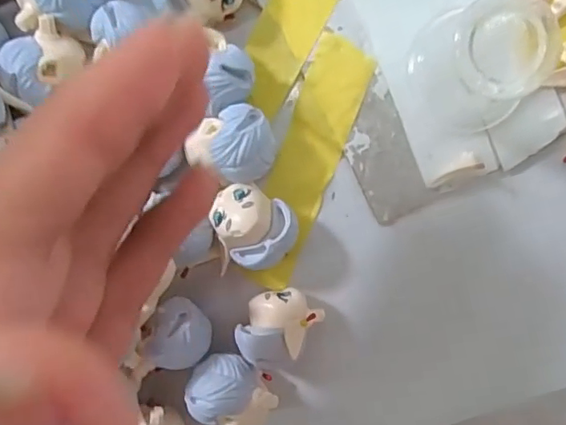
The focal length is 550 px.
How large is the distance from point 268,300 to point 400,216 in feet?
0.17

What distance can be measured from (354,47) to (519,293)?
3.92 inches

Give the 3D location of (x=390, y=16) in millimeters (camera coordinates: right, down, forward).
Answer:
(34, -61, 176)

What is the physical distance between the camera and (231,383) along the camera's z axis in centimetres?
17.0

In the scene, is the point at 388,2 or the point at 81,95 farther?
the point at 388,2

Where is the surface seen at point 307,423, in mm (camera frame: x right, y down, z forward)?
(9, 76, 191)

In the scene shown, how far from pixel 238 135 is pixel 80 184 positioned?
8.0cm

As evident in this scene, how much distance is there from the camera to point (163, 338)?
167 millimetres

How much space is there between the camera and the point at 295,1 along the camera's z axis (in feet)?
0.59

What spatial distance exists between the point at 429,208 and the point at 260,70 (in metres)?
0.07

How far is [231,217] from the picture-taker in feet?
0.55

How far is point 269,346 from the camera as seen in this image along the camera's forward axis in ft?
0.54

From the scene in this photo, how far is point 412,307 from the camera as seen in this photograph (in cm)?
19.1

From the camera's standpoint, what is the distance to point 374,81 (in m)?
0.18

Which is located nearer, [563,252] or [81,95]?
[81,95]

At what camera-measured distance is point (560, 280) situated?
183 mm

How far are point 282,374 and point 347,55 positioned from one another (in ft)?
0.35

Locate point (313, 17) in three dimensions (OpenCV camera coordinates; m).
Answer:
(0.010, -0.062, 0.179)

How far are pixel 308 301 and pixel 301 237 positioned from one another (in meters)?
0.02

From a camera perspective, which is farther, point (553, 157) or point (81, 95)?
point (553, 157)

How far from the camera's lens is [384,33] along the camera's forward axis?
17.7cm
